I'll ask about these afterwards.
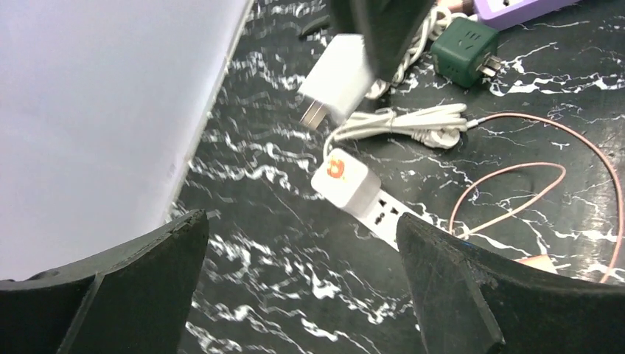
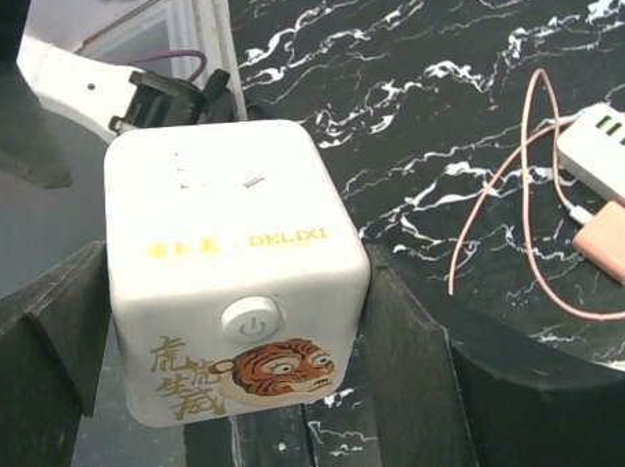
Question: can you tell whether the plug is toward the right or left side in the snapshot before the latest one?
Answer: right

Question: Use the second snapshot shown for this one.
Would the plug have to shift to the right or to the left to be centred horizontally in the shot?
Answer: left

